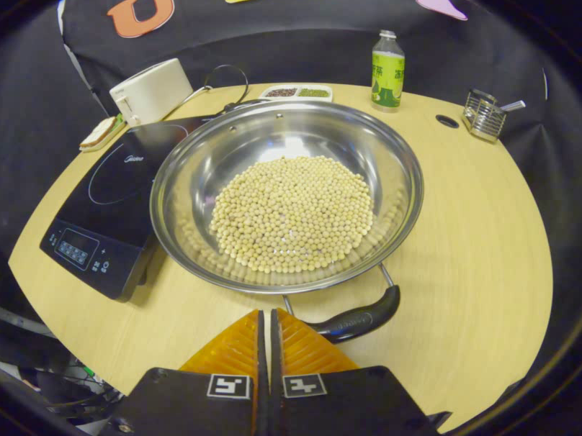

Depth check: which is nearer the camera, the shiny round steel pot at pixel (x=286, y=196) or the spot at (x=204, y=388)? the spot at (x=204, y=388)
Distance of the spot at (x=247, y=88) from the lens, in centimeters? 52.1 cm
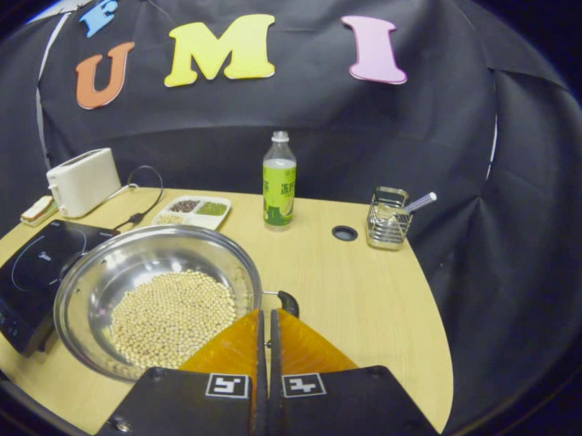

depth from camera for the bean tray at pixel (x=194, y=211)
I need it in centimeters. 49.8 cm
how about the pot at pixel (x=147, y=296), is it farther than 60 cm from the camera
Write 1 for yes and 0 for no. 0
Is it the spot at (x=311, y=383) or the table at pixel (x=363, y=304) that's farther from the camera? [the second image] the table at pixel (x=363, y=304)
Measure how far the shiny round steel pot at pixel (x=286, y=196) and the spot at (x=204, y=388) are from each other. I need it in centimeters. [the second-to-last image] 22.8 cm
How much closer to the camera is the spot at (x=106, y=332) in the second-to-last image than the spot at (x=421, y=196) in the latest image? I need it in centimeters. 50.8 cm
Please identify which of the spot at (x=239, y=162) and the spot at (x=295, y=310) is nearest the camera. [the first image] the spot at (x=295, y=310)
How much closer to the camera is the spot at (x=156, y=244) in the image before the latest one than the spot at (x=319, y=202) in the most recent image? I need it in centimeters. 37.9 cm
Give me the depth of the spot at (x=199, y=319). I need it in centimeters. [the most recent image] 23.2 cm
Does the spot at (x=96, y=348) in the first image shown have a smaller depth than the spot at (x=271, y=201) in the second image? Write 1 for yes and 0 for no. 1
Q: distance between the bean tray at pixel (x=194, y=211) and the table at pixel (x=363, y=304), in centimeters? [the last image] 41.3 cm
